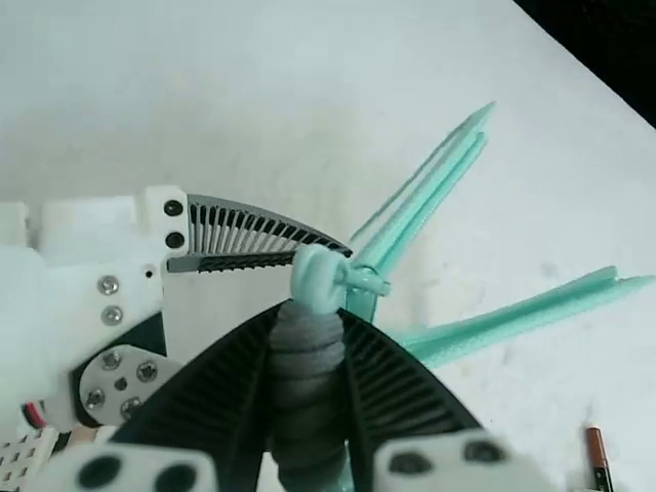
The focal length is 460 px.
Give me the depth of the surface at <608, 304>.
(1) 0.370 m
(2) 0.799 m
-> (1)
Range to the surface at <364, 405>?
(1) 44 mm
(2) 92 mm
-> (2)
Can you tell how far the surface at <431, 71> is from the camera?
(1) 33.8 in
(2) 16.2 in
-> (2)
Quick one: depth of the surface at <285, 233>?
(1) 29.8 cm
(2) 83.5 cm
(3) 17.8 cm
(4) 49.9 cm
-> (3)
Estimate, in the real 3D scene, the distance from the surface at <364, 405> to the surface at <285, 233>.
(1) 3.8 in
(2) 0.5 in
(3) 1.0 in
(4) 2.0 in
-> (1)
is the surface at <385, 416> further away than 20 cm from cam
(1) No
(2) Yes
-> (1)
